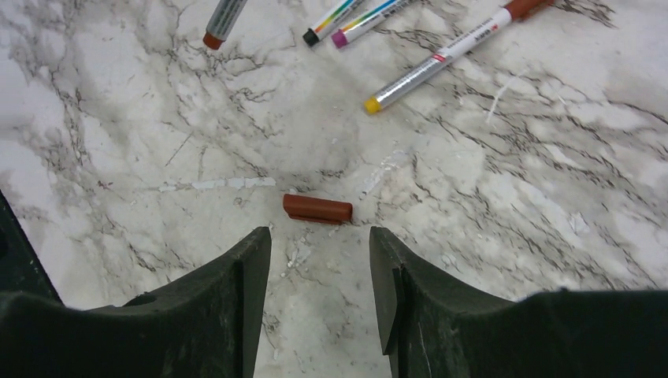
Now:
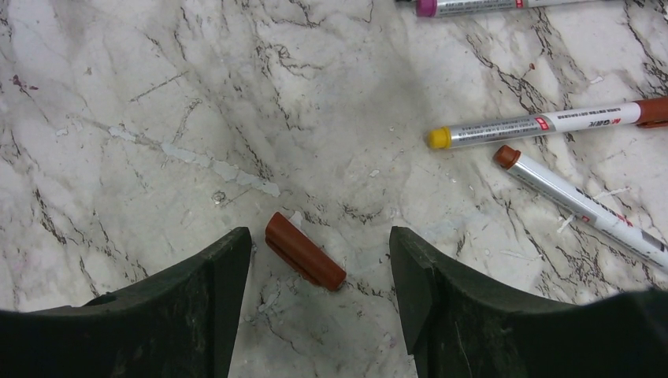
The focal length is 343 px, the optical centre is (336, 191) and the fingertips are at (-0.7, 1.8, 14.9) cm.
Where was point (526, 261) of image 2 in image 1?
[470, 153]
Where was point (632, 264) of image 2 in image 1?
[559, 119]
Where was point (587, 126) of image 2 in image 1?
[474, 42]
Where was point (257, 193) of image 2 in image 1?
[261, 188]
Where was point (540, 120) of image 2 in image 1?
[436, 56]
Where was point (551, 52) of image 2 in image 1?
[429, 2]
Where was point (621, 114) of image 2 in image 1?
[495, 21]
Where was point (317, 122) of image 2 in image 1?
[283, 125]
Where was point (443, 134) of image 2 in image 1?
[372, 101]
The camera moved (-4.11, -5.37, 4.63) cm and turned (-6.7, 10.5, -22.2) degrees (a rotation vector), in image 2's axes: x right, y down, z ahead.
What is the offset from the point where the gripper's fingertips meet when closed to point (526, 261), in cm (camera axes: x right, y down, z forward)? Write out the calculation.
Same point in image 1: (470, 153)
Lens distortion: small
With the camera's turn undone = (470, 153) rotated by (6.7, -10.5, 22.2) degrees = (416, 156)
Shift in x = 416 - 526 = -110 px
Pixels from centre = 416 - 336 = 80 px
Depth = (focal length × move right - pixels from centre × move ahead) / shift = (343 × (-4.11) - 80 × 4.63) / (-110) = (-1409.73 - 370.4) / (-110) = -1780.13 / (-110) = 16.2 cm
Right of the camera = (x - centre x) × depth / focal length = (526 - 336) × 16.2 / 343 = 9.0 cm
Down from the camera = (y - centre y) × depth / focal length = (261 - 191) × 16.2 / 343 = 3.3 cm
From the fingertips = (right, down, depth) - fingertips = (9.0, 3.3, 16.2) - (-0.7, 1.8, 14.9) = (9.7, 1.5, 1.3) cm
Would the fingertips close on that exact spot? no
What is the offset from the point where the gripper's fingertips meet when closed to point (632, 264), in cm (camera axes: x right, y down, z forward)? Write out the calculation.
Same point in image 1: (559, 119)
Lens distortion: small
With the camera's turn undone = (559, 119) rotated by (6.7, -10.5, 22.2) degrees = (499, 158)
Shift in x = 499 - 632 = -133 px
Pixels from centre = 499 - 336 = 163 px
Depth = (focal length × move right - pixels from centre × move ahead) / shift = (343 × (-4.11) - 163 × 4.63) / (-133) = (-1409.73 - 754.69) / (-133) = -2164.42 / (-133) = 16.3 cm
Right of the camera ≈ 14.3 cm
Down from the camera ≈ 3.5 cm
From the fingertips = (right, down, depth) - fingertips = (14.3, 3.5, 16.3) - (-0.7, 1.8, 14.9) = (15.0, 1.7, 1.4) cm
Would the fingertips close on that exact spot? no
